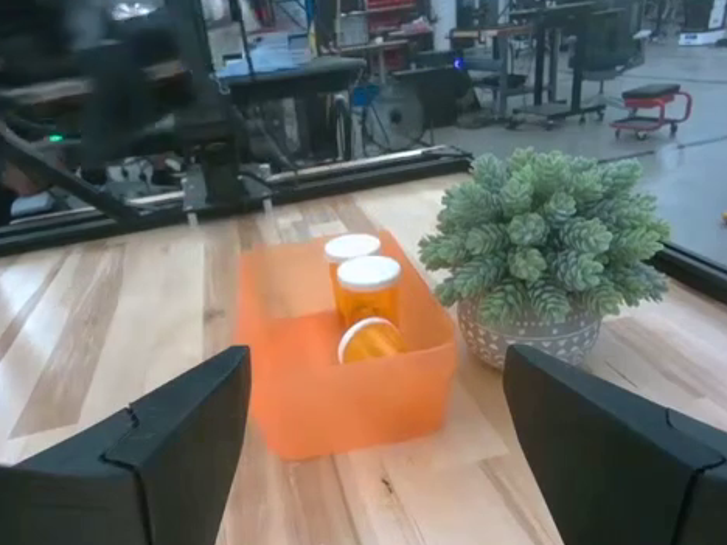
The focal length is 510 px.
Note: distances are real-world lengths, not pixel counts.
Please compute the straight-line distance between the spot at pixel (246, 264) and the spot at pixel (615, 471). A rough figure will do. 37 centimeters
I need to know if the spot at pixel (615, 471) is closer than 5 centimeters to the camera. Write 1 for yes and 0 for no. 0
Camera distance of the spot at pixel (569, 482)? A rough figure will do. 8 centimeters
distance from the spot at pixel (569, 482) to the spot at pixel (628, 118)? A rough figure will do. 394 centimeters
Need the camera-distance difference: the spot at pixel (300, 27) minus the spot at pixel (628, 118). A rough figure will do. -208 centimeters
